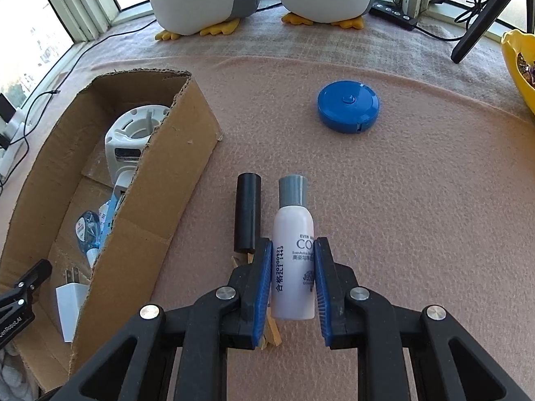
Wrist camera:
If fog creeps into the image from the bottom edge, which of the white grey-capped lotion bottle located at (291, 293) or the black cylinder located at (249, 182) is swallowed first?

the white grey-capped lotion bottle

Would a line sliding down from the top of the photo reach the black cylinder located at (249, 182) before the white grey-capped lotion bottle located at (291, 293)?

yes

